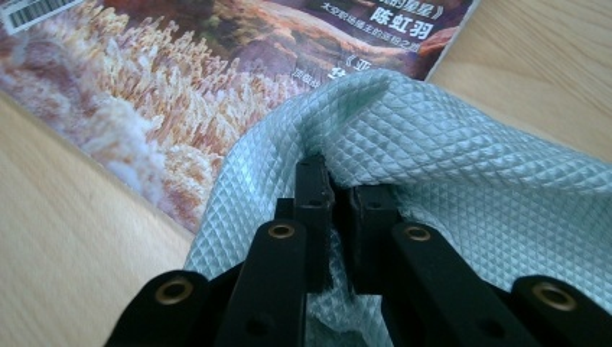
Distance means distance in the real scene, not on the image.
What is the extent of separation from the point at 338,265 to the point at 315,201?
24 mm

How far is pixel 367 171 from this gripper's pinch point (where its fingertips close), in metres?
0.03

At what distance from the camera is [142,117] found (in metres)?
0.13

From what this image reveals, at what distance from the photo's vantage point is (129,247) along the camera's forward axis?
0.385 ft

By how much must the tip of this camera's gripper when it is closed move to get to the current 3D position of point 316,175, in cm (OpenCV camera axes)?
(-0.6, -0.8, -2.4)

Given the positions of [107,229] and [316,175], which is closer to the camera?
[316,175]

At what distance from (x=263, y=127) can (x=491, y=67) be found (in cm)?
10.4

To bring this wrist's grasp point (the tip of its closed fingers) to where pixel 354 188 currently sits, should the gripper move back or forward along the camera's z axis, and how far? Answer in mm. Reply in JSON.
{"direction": "back", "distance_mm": 24}

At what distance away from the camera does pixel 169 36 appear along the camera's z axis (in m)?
0.14

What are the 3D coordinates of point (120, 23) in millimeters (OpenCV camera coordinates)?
(-86, -70, 145)

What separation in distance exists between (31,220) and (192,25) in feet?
0.34

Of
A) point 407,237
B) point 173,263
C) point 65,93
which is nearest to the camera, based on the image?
point 407,237

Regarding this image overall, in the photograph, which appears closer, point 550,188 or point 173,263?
point 550,188

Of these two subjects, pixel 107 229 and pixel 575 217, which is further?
pixel 107 229

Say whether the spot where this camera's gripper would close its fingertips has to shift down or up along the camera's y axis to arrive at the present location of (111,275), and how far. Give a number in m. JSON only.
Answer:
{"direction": "down", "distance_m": 0.029}

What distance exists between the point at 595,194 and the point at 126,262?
0.15 meters

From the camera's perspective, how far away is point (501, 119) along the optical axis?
5.04 inches

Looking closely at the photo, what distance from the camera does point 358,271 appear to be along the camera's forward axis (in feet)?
0.26

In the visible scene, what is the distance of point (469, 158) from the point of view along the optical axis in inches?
3.33

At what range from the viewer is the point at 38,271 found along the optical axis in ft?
0.38

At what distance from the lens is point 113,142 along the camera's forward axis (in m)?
0.13

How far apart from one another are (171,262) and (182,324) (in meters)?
0.07

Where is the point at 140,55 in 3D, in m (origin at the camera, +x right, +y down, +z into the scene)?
(-0.074, -0.054, 0.140)

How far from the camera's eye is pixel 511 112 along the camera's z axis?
0.13 metres

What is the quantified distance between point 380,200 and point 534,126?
0.302 feet

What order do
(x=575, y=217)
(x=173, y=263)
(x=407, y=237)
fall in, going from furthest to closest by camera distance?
(x=173, y=263) > (x=575, y=217) > (x=407, y=237)

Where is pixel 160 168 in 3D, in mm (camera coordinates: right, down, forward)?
(-58, -2, 126)
